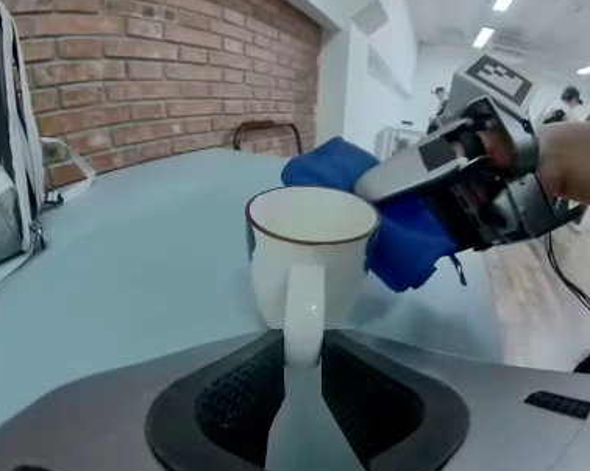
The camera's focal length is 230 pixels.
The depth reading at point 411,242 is 158 millimetres.
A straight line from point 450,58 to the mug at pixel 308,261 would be 6621 millimetres long.
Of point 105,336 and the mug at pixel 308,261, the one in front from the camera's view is the mug at pixel 308,261.
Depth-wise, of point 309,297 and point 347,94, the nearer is point 309,297.
